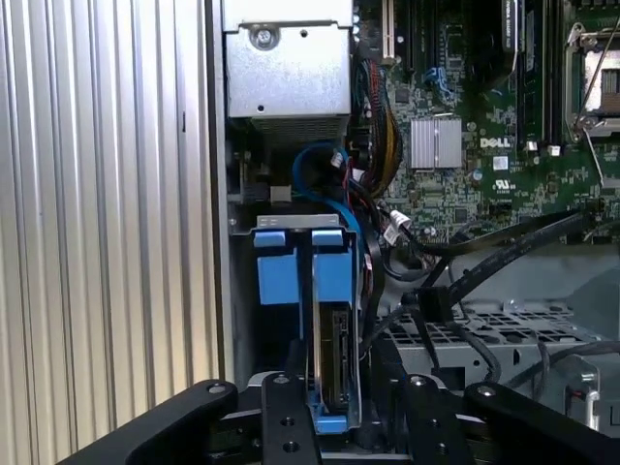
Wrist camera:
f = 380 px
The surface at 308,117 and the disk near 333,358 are 13 centimeters apart.
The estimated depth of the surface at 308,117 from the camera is 20 centimeters.
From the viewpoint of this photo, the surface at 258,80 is 19 centimeters away.
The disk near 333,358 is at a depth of 22 centimeters.
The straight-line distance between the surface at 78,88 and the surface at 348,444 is 38 centimeters.
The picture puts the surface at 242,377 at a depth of 24 centimeters.
